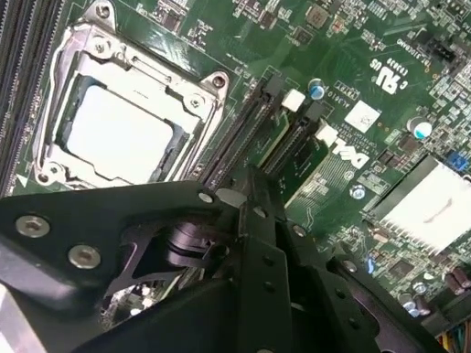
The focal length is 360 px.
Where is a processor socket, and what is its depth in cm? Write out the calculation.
Location: (125, 121)
Endpoints: (50, 87), (217, 125)
Span in the image = √((217 − 50)² + (125 − 87)²) = 171 px
Real span ≈ 7.9 cm
Distance = focal length × real span / span in the image = 360 × 7.9 / 171 = 16.6 cm
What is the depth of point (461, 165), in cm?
17.6
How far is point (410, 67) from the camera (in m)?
0.159
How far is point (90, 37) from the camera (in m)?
0.152
